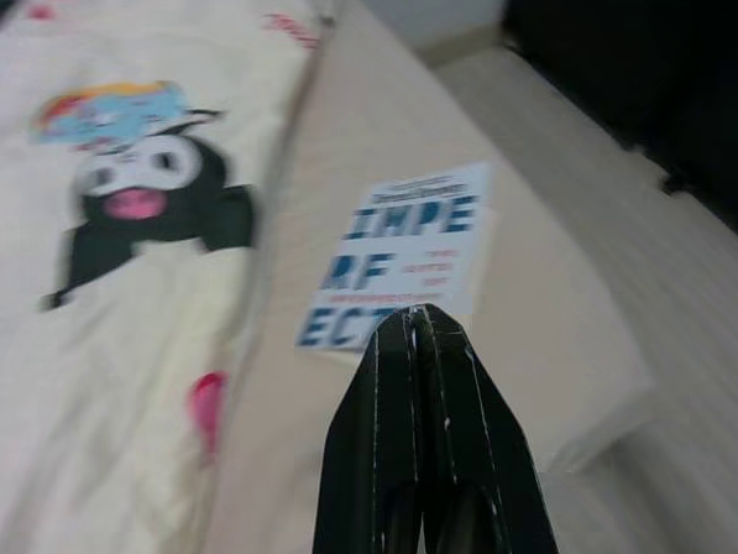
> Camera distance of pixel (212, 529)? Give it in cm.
approximately 36.9 cm
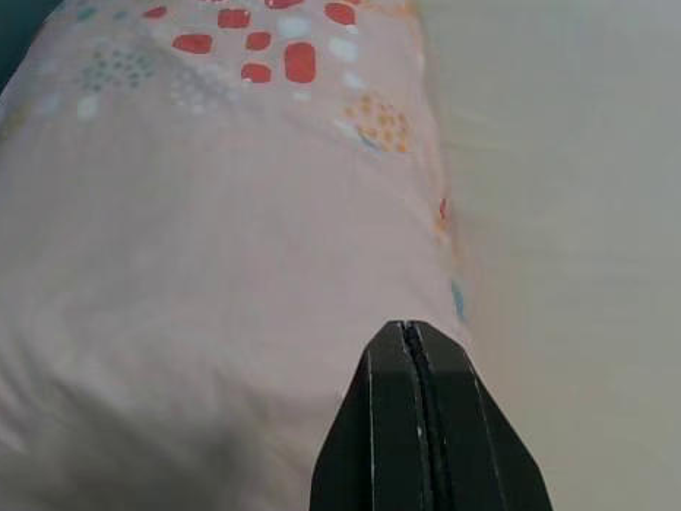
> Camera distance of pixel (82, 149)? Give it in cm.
approximately 39.3 cm
